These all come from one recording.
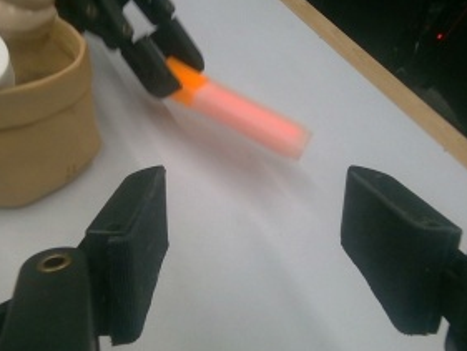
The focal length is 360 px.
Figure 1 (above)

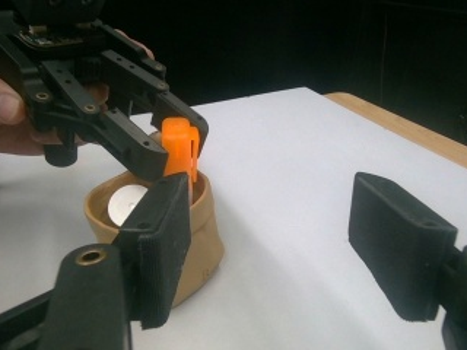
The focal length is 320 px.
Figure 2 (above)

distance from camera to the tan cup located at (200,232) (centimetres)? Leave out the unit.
20.0
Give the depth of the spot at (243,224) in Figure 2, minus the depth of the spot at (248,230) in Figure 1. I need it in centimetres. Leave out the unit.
6.4
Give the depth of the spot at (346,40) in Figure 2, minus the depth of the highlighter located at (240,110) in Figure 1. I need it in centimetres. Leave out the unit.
110.0
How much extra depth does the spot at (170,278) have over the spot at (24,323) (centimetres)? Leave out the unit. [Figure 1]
13.7
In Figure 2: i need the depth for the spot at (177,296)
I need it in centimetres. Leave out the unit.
20.8
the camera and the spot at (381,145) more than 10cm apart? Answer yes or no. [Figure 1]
yes
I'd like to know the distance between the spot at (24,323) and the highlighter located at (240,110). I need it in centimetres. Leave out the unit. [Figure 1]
19.1
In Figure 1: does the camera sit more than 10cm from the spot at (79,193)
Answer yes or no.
yes
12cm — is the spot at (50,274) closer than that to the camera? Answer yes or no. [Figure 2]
no
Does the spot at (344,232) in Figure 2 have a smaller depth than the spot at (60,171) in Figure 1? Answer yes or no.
no
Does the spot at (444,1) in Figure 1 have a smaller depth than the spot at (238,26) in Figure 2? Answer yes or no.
no
